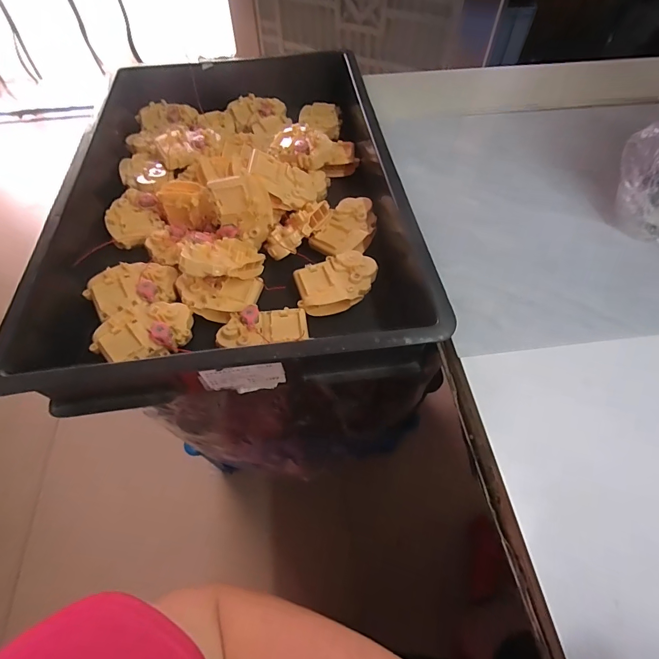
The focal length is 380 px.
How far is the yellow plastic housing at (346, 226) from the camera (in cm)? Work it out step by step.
Edge pixels: (308, 238), (372, 238)
Physical size ≈ 8.6 cm
Apparent size = 372 - 308 = 64 px
Distance = focal length · physical size / apparent size = 380 · 8.6 / 64 = 51.1 cm
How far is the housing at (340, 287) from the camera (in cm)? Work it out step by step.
Edge pixels: (297, 288), (377, 268)
Physical size ≈ 10.2 cm
Apparent size = √((377 - 297)² + (288 - 268)²) = 82 px
Distance = focal length · physical size / apparent size = 380 · 10.2 / 82 = 47.3 cm
